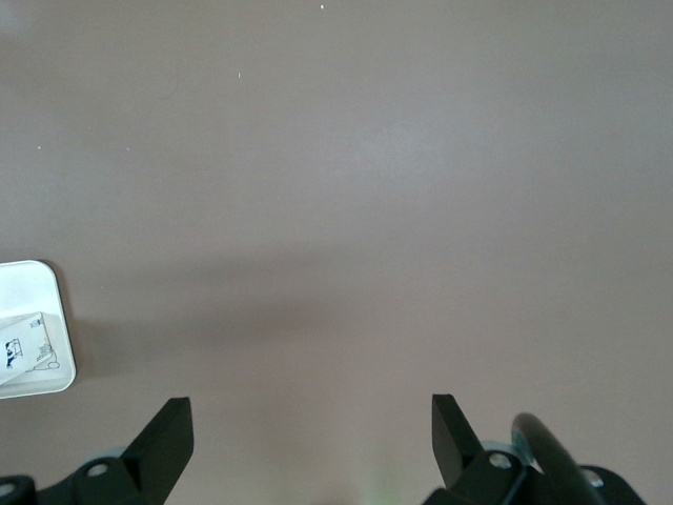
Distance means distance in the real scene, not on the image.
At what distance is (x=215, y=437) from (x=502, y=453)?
691mm

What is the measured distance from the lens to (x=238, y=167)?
0.625 metres

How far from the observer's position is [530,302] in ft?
2.172

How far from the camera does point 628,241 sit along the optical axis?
64.9 cm

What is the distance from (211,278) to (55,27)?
1.414 feet

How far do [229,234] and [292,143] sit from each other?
0.562 feet

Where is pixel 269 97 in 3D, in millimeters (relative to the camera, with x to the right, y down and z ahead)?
(-104, -236, 609)

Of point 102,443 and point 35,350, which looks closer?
point 35,350

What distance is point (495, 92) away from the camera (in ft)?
2.006

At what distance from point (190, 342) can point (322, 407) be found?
0.244 m

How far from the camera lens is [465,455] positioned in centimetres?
11.4

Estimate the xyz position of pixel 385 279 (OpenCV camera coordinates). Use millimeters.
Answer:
(74, 40, 653)

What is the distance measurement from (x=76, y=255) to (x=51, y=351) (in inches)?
6.57

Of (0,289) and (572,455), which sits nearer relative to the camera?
(0,289)

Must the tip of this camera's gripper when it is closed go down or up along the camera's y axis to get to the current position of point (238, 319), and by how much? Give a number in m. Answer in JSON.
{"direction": "down", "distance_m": 0.046}

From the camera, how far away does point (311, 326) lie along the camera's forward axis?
664mm

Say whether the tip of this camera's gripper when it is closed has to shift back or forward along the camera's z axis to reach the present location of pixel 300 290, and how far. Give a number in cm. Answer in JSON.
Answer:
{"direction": "forward", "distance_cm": 49.1}

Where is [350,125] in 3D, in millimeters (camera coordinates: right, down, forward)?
(18, -195, 617)

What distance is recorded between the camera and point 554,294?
0.660 metres

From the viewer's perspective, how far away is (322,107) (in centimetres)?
61.2

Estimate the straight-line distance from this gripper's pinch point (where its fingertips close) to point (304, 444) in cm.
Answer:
59.8

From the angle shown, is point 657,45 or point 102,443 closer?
point 657,45

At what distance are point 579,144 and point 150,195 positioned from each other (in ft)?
2.196

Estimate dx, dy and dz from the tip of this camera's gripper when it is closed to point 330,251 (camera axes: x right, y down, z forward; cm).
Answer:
(-0.2, -6.3, 48.2)

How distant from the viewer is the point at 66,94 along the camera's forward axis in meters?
0.605
